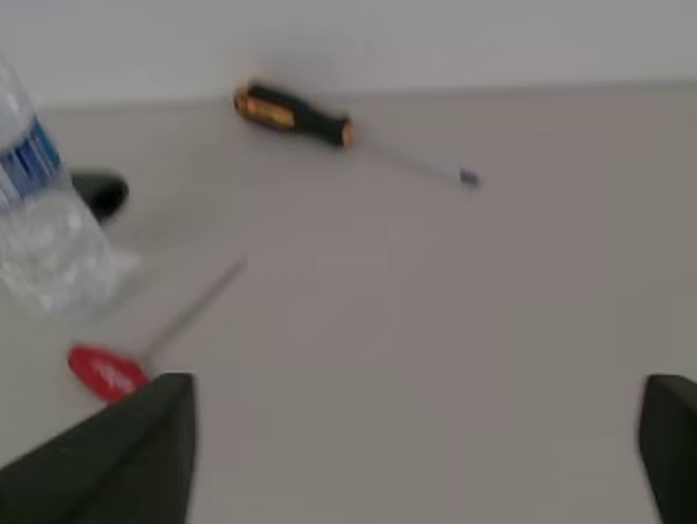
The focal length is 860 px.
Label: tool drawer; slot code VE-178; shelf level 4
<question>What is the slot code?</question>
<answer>The slot code is VE-178.</answer>
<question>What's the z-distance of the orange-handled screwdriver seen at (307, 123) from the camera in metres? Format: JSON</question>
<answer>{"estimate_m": 0.613}</answer>
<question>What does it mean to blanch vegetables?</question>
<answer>Boil briefly, then cool quickly.</answer>
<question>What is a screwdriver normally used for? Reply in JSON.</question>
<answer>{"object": "screwdriver", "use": "turning screws"}</answer>
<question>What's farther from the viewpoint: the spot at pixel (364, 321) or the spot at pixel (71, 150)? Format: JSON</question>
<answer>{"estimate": "spot at pixel (71, 150)"}</answer>
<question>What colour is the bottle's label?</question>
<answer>The bottle's label is blue with some white.</answer>
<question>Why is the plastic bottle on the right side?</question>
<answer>It's on the left side.</answer>
